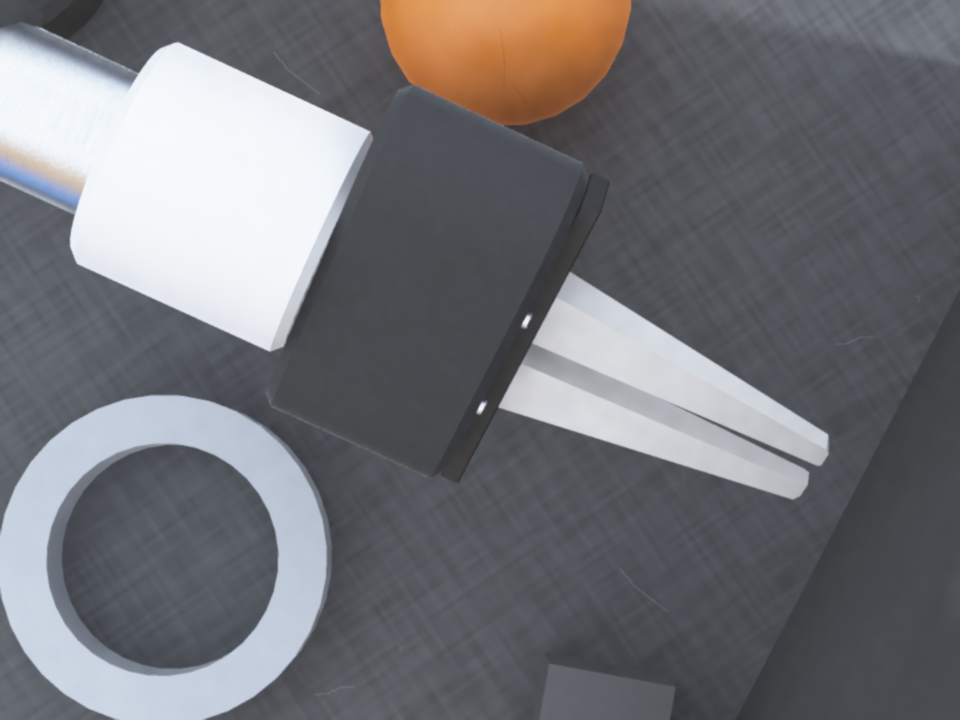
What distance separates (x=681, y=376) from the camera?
0.55 m

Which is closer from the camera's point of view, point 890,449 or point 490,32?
point 490,32

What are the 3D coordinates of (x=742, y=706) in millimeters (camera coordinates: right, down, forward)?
(89, 117, 650)

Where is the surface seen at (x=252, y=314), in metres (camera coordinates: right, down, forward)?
(-0.063, -0.013, 0.535)

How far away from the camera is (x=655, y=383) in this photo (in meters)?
0.56

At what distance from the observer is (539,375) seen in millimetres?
560

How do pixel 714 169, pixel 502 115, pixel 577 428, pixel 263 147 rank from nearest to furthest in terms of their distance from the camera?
pixel 263 147 < pixel 577 428 < pixel 502 115 < pixel 714 169

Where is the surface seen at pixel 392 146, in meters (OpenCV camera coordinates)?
(-0.024, -0.057, 0.516)

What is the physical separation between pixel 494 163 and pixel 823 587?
196mm

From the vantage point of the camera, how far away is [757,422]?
557 millimetres

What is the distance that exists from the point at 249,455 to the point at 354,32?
152 millimetres

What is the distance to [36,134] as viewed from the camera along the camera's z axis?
53.2cm

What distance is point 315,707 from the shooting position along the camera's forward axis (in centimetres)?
65.0

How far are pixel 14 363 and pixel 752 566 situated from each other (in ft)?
0.86

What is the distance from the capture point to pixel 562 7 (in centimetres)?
59.3

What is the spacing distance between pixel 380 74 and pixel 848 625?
0.25 m

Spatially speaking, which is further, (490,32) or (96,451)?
(96,451)

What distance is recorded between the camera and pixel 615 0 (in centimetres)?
60.6

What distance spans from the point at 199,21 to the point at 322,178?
0.533 ft

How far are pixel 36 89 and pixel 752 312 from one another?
0.26m

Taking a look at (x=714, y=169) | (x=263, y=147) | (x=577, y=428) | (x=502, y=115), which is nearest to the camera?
(x=263, y=147)

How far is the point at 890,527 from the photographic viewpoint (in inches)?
22.61
